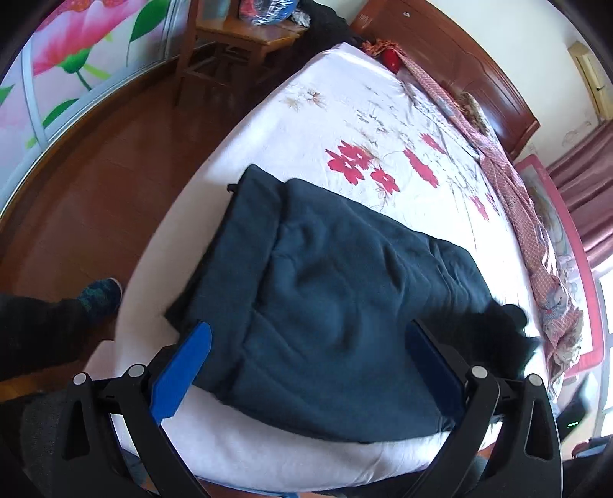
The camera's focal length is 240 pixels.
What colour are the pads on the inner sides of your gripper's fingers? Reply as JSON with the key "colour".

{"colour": "blue"}

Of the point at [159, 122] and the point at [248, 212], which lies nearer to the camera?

the point at [248, 212]

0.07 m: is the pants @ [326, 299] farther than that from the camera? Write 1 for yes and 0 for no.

1

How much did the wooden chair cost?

I can't tell what the chair cost from this photo.

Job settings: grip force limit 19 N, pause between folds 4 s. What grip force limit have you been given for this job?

My grip force limit for this job is 19 N.

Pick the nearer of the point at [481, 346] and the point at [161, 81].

the point at [481, 346]

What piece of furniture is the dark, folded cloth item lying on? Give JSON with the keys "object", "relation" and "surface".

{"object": "dark folded cloth item", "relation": "on", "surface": "bed"}

